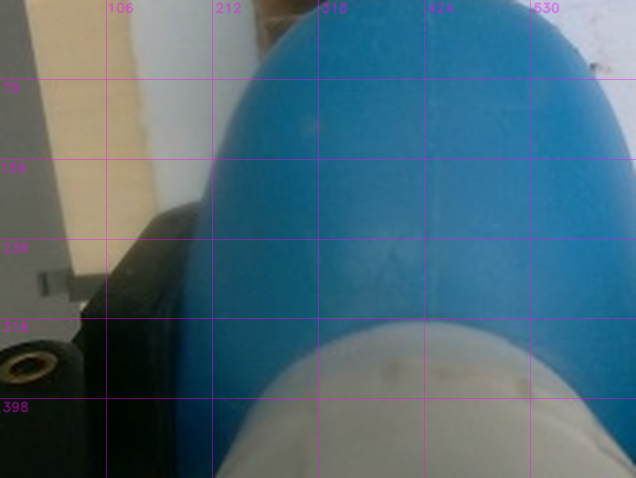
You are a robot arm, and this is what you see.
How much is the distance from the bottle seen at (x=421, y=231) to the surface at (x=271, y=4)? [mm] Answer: 253 mm
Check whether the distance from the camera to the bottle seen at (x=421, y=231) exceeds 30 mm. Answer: yes
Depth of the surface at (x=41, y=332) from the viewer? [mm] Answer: 1216 mm
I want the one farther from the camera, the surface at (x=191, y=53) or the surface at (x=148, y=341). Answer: the surface at (x=191, y=53)
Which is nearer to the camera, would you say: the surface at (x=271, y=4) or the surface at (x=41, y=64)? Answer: the surface at (x=271, y=4)
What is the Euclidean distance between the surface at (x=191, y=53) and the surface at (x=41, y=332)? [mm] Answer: 952 mm
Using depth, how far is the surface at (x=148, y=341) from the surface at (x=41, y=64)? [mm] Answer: 456 mm
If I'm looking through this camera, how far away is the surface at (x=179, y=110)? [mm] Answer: 441 mm
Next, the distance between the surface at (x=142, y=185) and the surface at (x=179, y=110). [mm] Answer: 65 mm
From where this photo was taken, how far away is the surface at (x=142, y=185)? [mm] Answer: 465 mm
